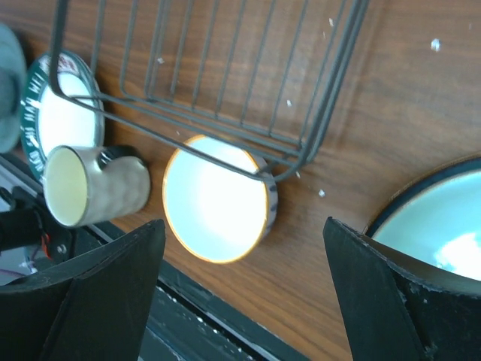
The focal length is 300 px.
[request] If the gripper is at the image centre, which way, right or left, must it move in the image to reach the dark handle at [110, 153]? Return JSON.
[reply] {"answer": "left"}
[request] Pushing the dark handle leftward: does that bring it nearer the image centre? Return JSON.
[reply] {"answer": "no"}
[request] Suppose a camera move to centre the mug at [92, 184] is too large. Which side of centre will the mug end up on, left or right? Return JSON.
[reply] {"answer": "right"}
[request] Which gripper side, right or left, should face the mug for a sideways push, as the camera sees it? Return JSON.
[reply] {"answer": "left"}
